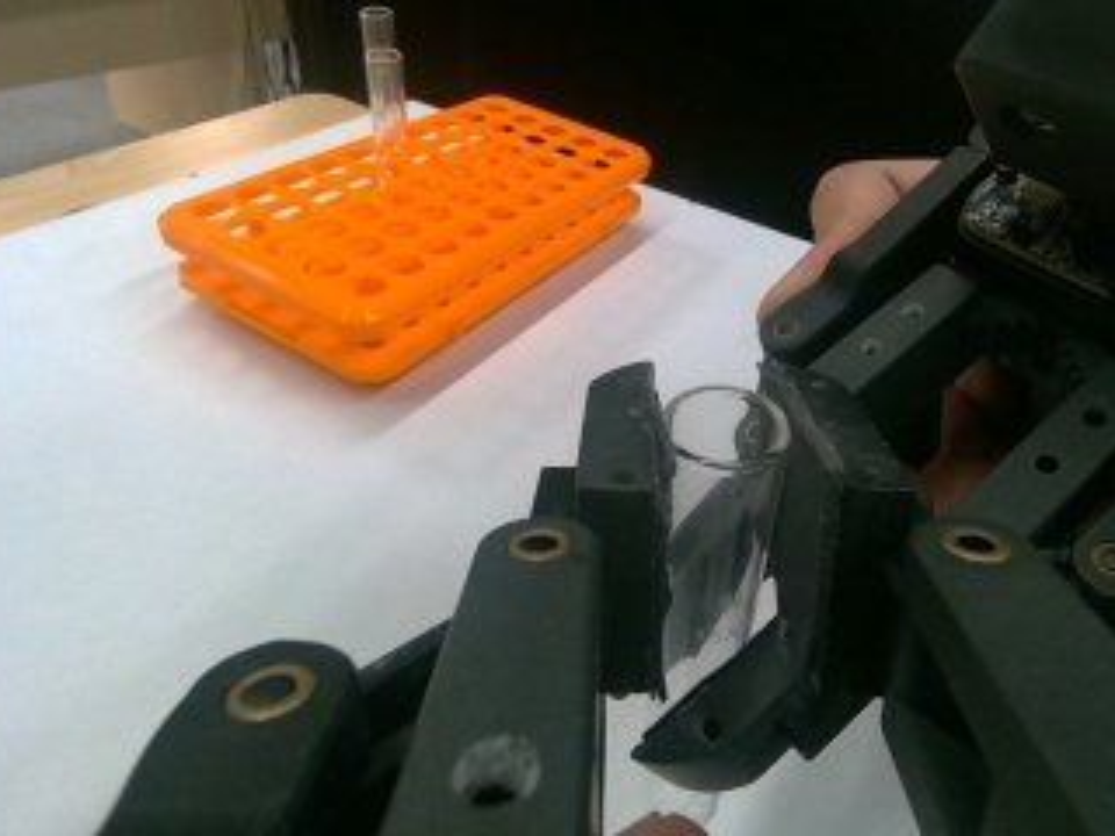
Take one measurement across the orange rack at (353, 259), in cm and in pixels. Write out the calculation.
Physical span ≈ 23.7 cm
Edge pixels: (229, 310), (646, 164)
Span in pixels = √((646 − 229)² + (310 − 164)²) = 442 px
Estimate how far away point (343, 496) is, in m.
0.285
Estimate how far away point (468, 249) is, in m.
0.341
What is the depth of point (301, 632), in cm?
24.2
